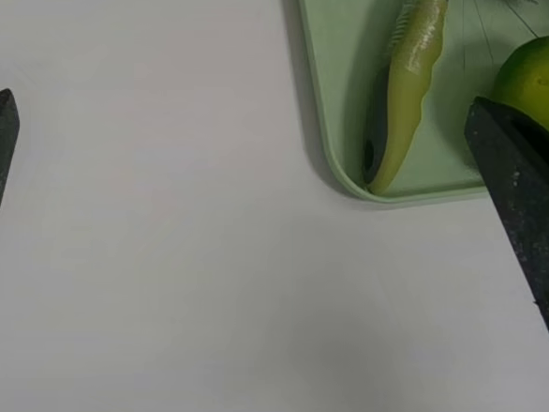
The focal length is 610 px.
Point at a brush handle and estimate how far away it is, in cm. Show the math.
Location: (395, 114)
Endpoints: (377, 84), (424, 99)
Apparent size = √((424 − 377)² + (99 − 84)²) = 49 px
Real size ≈ 2.6 cm
Distance = focal length × real size ÷ apparent size = 610 × 2.6 ÷ 49 = 32.4 cm
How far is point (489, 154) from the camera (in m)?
0.123
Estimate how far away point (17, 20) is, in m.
0.319
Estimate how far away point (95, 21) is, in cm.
32.8
